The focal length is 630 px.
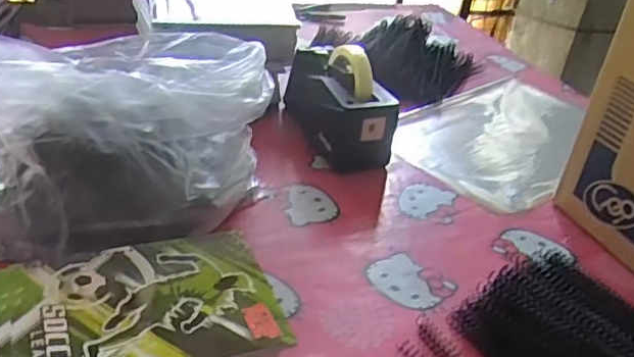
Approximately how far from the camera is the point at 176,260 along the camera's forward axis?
0.55 meters

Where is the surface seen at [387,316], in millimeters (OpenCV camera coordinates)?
(64, 126, 570)

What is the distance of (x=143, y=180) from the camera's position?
1.917 ft

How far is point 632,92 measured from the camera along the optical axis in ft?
2.14

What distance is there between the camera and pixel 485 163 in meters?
0.89

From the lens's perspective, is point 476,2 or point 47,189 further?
point 476,2

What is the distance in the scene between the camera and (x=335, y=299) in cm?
58.9

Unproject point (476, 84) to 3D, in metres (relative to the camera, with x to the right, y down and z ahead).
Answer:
(0.280, -0.166, 1.106)

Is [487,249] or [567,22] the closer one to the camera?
[487,249]

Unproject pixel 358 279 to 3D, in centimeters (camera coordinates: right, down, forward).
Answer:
(4.1, 10.0, 61.7)

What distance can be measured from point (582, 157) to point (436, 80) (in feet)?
1.22

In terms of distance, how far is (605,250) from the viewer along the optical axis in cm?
69.8

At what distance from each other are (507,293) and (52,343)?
0.38 meters

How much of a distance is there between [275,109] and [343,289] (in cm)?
40.2

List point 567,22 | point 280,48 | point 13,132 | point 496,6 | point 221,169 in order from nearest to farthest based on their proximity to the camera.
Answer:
point 13,132, point 221,169, point 280,48, point 567,22, point 496,6

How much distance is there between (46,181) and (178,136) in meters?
0.13

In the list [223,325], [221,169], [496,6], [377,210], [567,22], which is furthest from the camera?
[496,6]

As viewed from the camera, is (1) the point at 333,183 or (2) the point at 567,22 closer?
(1) the point at 333,183

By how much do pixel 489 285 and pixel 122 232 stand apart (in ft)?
1.11

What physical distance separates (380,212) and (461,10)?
1.70 meters

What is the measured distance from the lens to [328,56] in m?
0.86

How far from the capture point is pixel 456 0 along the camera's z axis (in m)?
2.22

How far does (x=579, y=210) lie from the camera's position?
73.2 centimetres
